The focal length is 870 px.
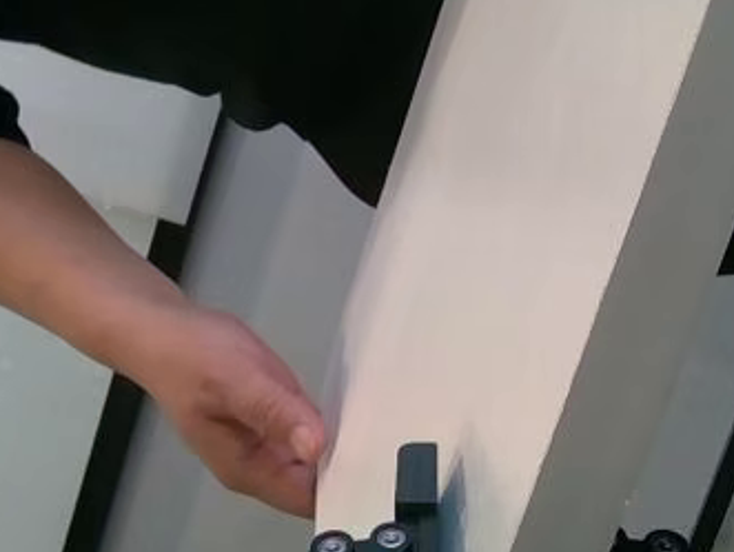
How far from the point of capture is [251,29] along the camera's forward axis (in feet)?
1.829

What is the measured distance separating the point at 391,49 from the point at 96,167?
2.768ft

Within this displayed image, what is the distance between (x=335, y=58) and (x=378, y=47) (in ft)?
0.095

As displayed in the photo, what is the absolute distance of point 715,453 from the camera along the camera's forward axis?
1466 millimetres

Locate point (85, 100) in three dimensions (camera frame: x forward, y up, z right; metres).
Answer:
(1.290, 0.255, -0.406)

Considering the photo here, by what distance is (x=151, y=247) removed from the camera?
1339 millimetres

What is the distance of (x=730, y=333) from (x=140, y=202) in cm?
97.5

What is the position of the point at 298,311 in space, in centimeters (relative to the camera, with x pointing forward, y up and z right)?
(138.0, -5.5, -10.5)

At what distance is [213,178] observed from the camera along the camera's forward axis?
52.36 inches

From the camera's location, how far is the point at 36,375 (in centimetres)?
138.3

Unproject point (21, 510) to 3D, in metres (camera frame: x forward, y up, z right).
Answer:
(1.430, -0.371, -0.544)

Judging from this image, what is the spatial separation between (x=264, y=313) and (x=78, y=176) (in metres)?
0.342

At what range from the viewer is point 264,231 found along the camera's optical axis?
135.1cm

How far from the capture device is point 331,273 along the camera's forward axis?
4.492 feet

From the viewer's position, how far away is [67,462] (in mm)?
1415

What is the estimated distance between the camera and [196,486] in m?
1.432
